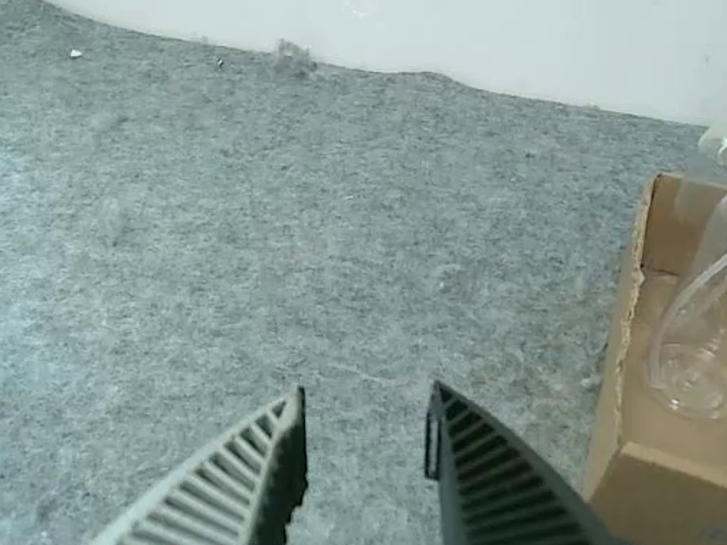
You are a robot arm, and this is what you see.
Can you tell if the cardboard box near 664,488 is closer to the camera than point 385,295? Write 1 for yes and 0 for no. 1
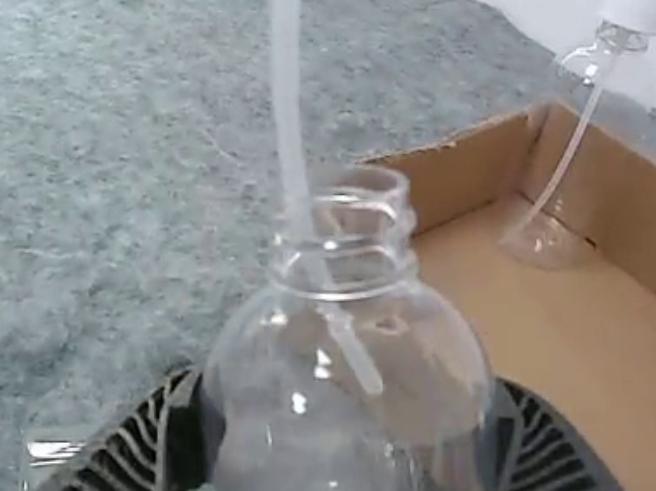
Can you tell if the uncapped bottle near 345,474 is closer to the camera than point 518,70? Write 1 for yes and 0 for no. 1
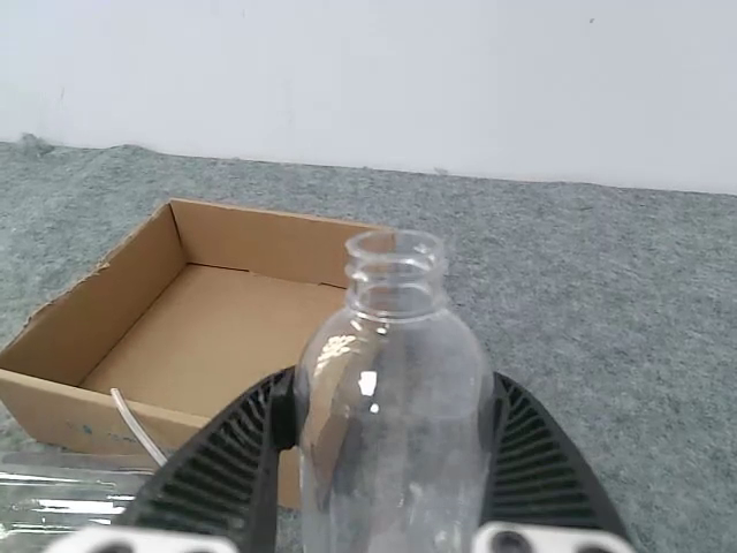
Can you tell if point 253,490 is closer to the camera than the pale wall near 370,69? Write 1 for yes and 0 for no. 1
